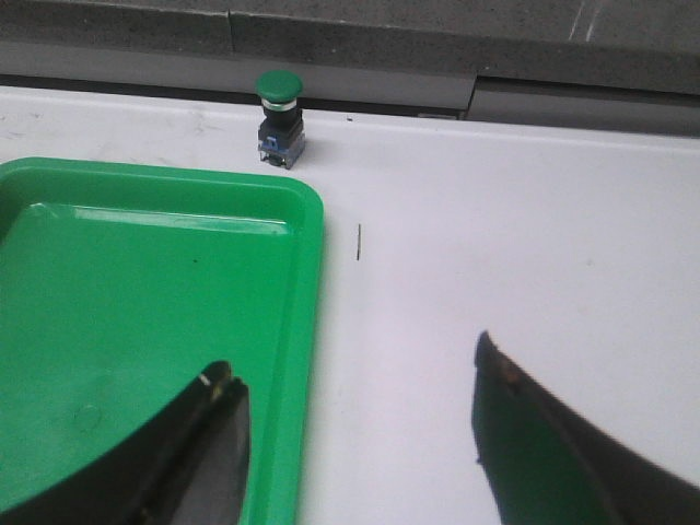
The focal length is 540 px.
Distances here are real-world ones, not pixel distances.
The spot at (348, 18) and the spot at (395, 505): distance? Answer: 377mm
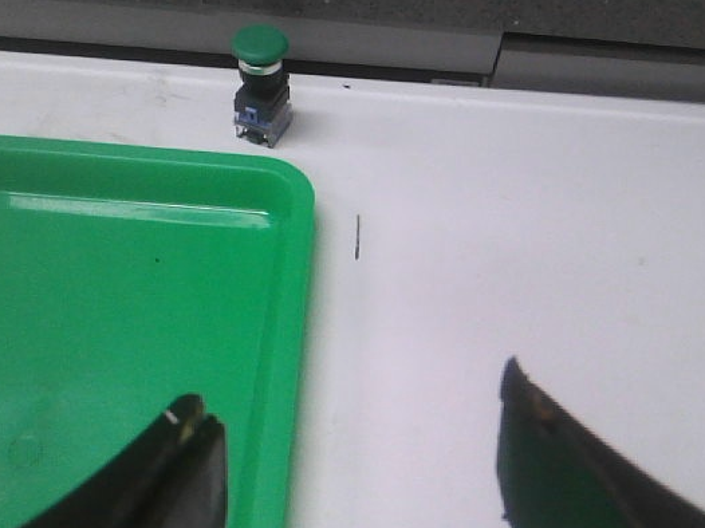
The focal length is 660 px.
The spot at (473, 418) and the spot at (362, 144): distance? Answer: 221mm
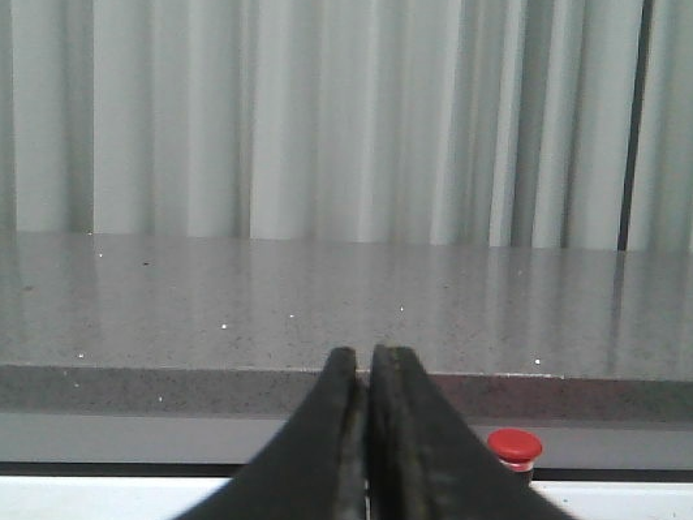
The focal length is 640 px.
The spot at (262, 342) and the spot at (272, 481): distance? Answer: 536mm
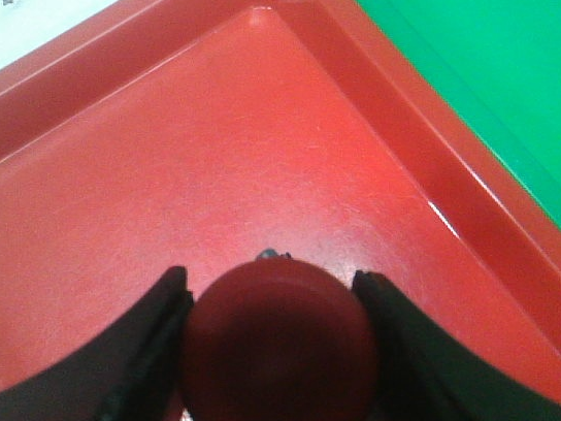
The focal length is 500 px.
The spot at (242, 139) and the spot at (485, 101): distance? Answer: 126mm
